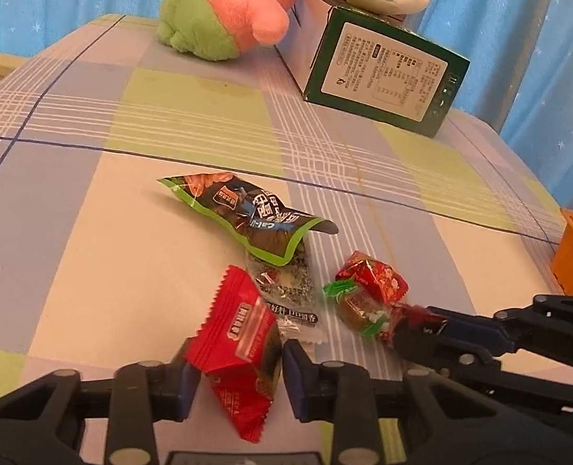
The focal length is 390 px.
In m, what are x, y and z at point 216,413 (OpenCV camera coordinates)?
(-0.031, 0.083, 0.163)

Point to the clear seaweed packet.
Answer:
(287, 290)

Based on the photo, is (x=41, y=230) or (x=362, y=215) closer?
(x=41, y=230)

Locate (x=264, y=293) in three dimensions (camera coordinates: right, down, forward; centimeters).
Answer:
(-1.1, 3.1, 19.7)

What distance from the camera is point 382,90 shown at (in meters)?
0.459

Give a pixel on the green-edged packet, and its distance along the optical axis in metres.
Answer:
[249, 209], 0.223 metres

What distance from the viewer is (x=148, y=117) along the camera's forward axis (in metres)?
0.321

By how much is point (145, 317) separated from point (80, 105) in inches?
8.98

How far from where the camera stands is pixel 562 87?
0.717 metres

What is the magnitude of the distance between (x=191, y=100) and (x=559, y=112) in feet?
2.843

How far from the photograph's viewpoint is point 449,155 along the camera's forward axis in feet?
1.616

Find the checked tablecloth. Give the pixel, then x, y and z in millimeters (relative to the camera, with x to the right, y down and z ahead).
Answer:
(71, 214), at (-133, -12, 218)

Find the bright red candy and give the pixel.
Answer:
(370, 280)

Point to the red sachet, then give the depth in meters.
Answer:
(241,340), 0.136 meters

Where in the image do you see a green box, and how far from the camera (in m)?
(386, 71), 0.441 m

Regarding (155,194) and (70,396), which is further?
(155,194)

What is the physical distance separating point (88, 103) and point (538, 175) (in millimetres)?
981

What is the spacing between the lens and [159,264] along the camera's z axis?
21.5 centimetres

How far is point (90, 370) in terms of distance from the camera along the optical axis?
15.6 cm

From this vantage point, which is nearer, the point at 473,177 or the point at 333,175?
the point at 333,175

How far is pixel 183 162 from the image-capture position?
0.953 ft

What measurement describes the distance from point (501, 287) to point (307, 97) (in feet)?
0.991

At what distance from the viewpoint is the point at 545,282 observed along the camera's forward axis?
35.7 centimetres
